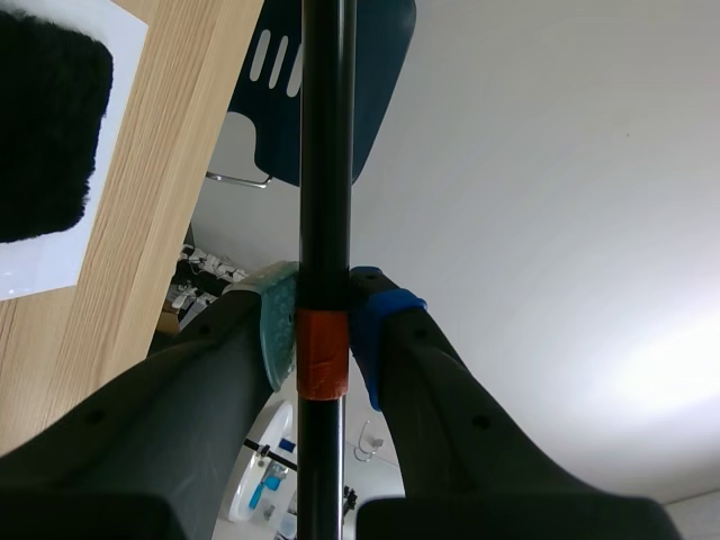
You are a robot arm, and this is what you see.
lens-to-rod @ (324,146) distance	0.11 m
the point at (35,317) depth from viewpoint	0.34 m
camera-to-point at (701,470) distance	1.75 m
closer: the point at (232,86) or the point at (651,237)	the point at (232,86)
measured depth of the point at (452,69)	1.08 m
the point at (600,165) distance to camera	1.12 m
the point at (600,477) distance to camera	2.00 m
